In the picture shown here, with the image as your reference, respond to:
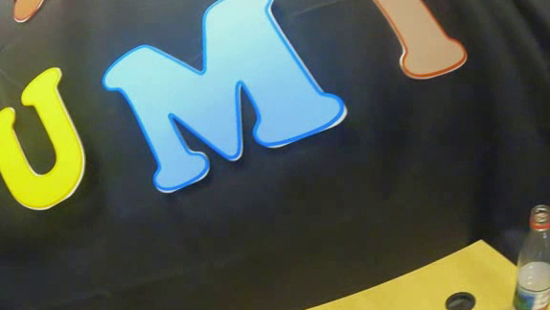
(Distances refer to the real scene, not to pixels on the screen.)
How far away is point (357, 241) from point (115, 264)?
1.572 ft

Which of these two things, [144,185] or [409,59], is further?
[144,185]

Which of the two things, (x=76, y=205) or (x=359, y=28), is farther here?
(x=76, y=205)

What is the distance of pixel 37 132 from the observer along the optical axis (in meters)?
0.508

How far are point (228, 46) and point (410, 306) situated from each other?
22.05 inches

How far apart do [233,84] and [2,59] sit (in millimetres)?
581

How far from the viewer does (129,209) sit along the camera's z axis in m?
0.514

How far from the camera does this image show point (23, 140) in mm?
510

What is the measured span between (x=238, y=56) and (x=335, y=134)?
0.206 m

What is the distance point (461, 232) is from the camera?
49.3 centimetres

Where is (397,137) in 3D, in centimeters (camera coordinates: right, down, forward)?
(20.0, -4.0, 47.6)

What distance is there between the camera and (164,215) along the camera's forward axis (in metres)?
0.512

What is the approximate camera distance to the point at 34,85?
19.63 inches

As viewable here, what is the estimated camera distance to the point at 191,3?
0.475m

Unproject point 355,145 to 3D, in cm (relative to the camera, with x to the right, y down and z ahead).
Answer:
(12.9, -2.1, 48.1)

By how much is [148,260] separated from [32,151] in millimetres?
377

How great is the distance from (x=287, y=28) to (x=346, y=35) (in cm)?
9.3

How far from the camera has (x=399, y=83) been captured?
46.5 centimetres

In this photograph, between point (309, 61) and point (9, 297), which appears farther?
point (9, 297)

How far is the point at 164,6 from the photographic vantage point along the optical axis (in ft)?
1.567

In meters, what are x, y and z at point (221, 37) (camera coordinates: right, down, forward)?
(-0.074, -0.223, 0.474)
